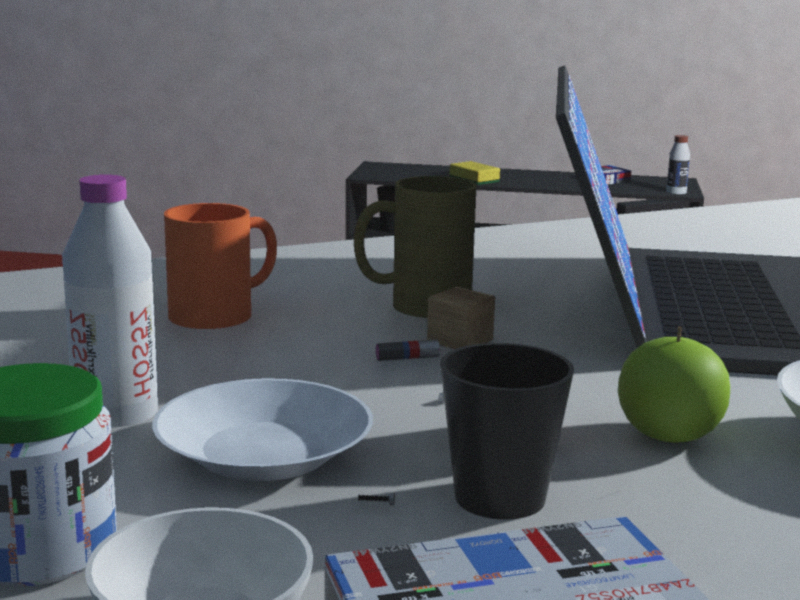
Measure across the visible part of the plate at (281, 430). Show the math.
Actual span ≈ 13.7 cm
Edges: (153, 430), (369, 430)
Span in pixels = 369 - 153 = 216 px
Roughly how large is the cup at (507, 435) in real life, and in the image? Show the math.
Actual span ≈ 10.8 cm
Edges: (507, 343), (507, 519)
Span in pixels = 519 - 343 = 176 px
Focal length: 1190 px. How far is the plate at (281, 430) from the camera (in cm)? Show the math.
Distance from the camera = focal length × actual span / span in pixels = 1190 × 13.7 / 216 = 75.5 cm
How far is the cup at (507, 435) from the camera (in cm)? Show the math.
Distance from the camera = focal length × actual span / span in pixels = 1190 × 10.8 / 176 = 73.0 cm
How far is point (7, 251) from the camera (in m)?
4.702
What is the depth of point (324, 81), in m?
4.308
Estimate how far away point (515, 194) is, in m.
4.322
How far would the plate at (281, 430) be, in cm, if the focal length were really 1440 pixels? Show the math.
Distance from the camera = focal length × actual span / span in pixels = 1440 × 13.7 / 216 = 91.3 cm
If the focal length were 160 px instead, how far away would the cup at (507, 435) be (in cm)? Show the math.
Distance from the camera = focal length × actual span / span in pixels = 160 × 10.8 / 176 = 9.8 cm
